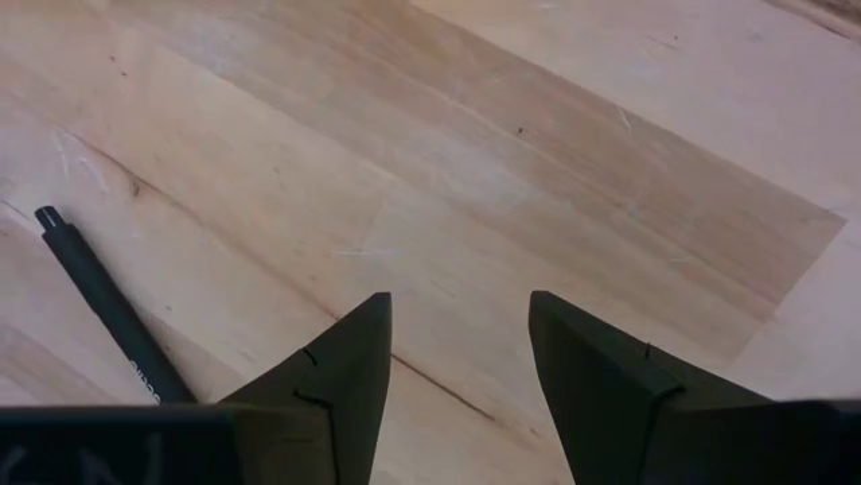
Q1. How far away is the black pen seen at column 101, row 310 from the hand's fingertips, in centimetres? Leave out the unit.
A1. 13.8

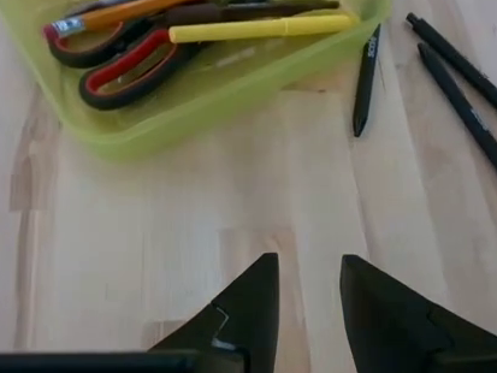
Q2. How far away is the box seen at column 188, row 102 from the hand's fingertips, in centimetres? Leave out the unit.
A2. 16.9

